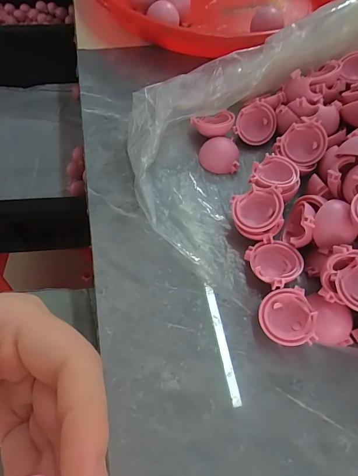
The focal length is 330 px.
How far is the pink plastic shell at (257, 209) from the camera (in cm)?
20.2
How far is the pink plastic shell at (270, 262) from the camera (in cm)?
19.5
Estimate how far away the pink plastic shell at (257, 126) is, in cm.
24.9
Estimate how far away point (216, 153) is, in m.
0.23
